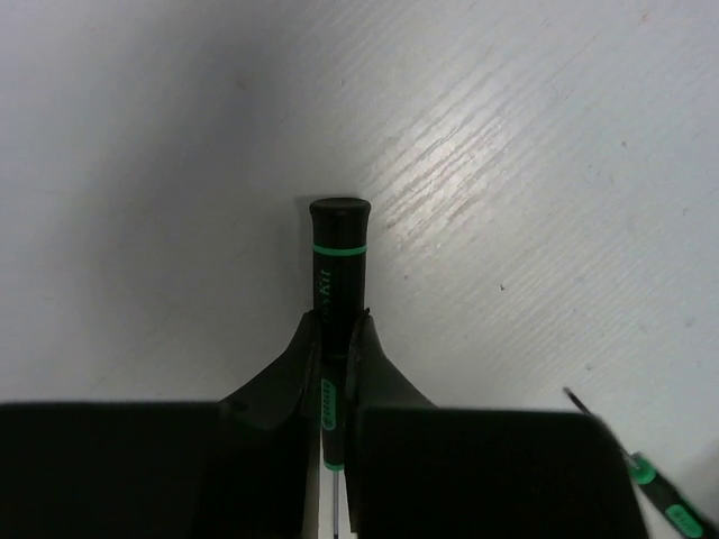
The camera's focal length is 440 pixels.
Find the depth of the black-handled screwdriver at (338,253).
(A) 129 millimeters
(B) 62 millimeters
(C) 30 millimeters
A

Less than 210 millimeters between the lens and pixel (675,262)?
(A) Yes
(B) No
A

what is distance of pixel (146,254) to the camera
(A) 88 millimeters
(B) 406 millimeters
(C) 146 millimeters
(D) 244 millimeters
C

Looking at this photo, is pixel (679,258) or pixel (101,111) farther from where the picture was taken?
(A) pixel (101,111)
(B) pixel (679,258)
B

